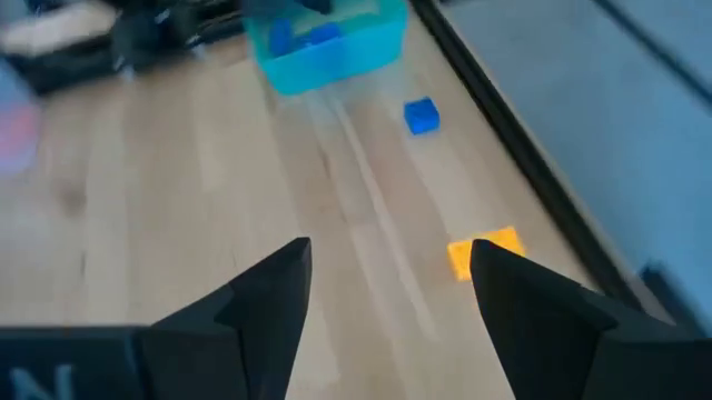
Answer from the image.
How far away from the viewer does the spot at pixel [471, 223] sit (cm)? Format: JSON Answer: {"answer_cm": 37.0}
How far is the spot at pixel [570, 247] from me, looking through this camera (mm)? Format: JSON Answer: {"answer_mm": 348}
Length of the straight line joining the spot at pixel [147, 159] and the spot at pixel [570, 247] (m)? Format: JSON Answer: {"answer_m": 0.485}
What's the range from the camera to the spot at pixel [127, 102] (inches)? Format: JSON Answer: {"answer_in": 19.1}
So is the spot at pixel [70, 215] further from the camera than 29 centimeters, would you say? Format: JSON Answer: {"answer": true}
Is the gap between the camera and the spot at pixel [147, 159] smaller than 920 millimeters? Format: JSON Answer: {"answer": true}
